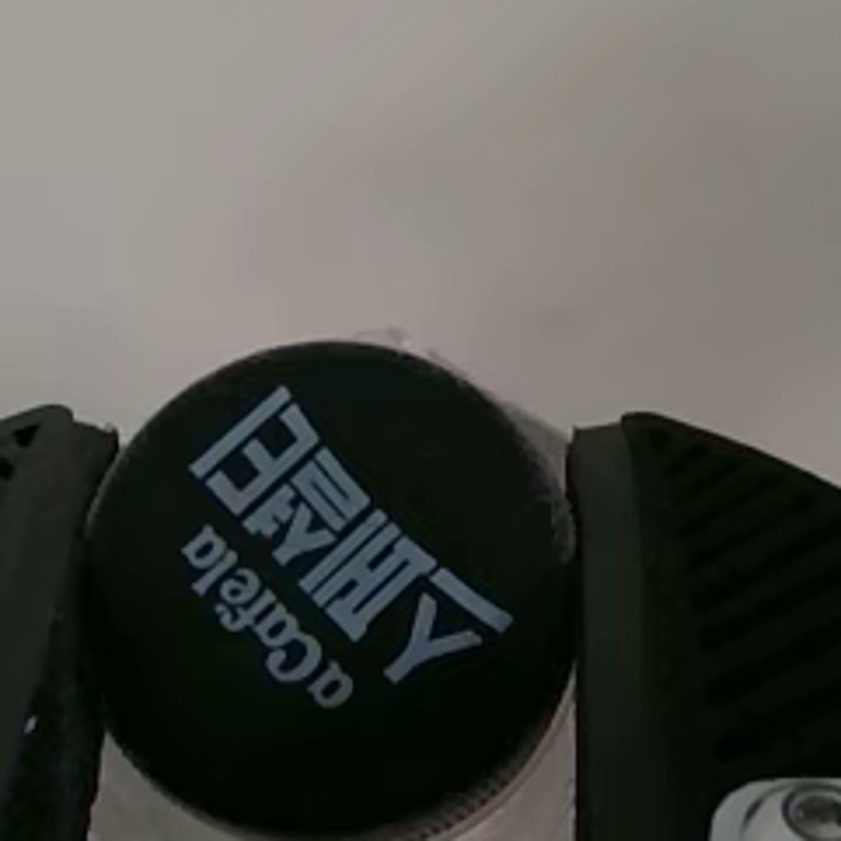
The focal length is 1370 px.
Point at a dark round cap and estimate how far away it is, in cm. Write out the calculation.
Position in the image: (336, 528)
Edge pixels: (329, 343), (329, 839)
Span in pixels = 839 - 343 = 496 px
Real span: about 3.9 cm
Distance = focal length * real span / span in pixels = 1370 * 3.9 / 496 = 10.8 cm
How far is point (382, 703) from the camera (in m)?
0.103
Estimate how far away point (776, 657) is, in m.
0.091
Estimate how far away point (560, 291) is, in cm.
32.3
